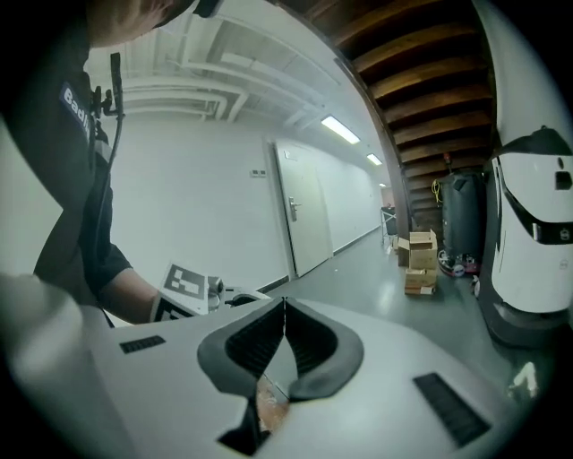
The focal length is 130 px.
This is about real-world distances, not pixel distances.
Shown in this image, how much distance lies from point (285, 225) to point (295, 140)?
1389 millimetres

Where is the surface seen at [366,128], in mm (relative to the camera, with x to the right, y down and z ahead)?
(1551, -1975, 2061)

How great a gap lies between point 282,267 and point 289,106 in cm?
216.0

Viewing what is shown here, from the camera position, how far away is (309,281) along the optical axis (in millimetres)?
1716

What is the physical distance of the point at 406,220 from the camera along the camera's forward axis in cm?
128.9

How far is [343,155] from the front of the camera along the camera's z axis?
274.6cm

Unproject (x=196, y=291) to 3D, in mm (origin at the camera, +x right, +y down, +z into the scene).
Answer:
(-113, 77, 145)

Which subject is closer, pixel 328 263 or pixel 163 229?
pixel 163 229

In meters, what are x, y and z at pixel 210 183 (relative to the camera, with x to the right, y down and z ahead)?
(-0.800, -0.498, 1.295)

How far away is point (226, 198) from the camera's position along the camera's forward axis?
4.578ft

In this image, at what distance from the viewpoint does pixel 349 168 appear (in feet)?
9.388

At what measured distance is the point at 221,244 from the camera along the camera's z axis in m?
1.369

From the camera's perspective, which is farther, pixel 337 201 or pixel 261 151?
pixel 337 201

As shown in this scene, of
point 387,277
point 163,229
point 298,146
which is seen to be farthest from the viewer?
point 298,146

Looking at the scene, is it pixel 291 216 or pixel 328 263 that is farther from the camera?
pixel 328 263

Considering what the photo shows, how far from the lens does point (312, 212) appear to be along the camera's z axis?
2.049 m

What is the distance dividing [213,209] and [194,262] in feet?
1.893

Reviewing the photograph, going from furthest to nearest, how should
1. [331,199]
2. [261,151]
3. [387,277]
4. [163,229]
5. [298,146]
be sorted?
1. [331,199]
2. [298,146]
3. [261,151]
4. [387,277]
5. [163,229]

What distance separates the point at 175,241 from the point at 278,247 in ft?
3.891

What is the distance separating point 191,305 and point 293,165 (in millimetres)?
2019

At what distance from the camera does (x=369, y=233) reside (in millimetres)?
3353

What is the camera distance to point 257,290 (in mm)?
1582

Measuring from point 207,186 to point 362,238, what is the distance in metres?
3.307
